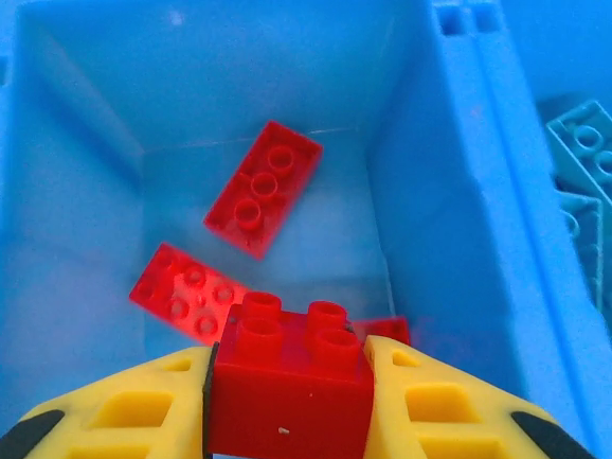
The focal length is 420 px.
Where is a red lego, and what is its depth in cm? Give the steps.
Position in the image: (248, 214)
Opposite edges: (231, 242), (296, 133)
Size in the image = sqrt((296 - 231)^2 + (242 - 133)^2) = 127 px
Real size ≈ 6.3 cm
Distance = focal length * real size / size in the image = 420 * 6.3 / 127 = 20.8 cm
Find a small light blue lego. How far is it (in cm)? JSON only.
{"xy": [582, 211], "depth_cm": 19.6}
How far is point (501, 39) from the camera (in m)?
0.124
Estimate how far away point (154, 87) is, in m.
0.179
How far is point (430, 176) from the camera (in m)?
0.141
